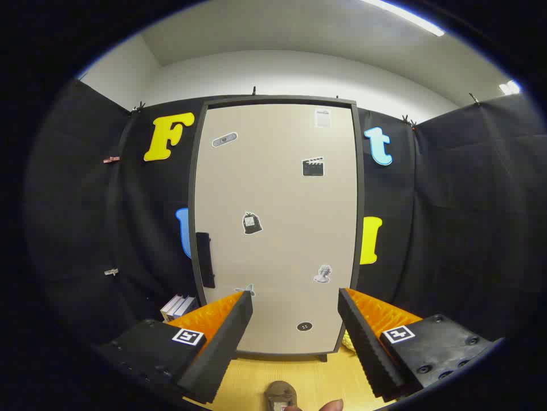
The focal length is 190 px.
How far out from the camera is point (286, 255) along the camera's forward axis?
1.201ft

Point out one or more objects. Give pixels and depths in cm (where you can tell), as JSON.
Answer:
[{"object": "black handle", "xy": [204, 260], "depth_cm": 37.3}, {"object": "brown shoe", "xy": [281, 395]}, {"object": "tall beige shoe cabinet", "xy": [277, 228], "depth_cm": 36.7}, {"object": "wooden floor", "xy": [320, 374]}]

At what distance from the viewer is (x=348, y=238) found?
35.7 centimetres

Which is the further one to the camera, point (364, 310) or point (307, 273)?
point (307, 273)

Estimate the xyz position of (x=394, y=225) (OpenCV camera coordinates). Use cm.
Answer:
(64.1, 12.0, 84.7)

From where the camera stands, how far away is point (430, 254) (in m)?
0.743

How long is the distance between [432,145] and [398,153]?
0.819 feet

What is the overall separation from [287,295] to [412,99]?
174.8cm

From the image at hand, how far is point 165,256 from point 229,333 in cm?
94.7

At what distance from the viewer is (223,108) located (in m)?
0.372

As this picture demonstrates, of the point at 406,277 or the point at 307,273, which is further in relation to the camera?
the point at 406,277

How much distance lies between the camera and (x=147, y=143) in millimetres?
810

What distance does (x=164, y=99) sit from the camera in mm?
901

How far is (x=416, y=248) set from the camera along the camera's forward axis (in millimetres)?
812

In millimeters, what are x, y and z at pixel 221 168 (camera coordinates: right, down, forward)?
(-108, -87, 372)

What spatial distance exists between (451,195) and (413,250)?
42.5 cm

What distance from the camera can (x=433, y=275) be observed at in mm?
680

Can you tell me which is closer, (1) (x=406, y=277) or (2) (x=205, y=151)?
(2) (x=205, y=151)
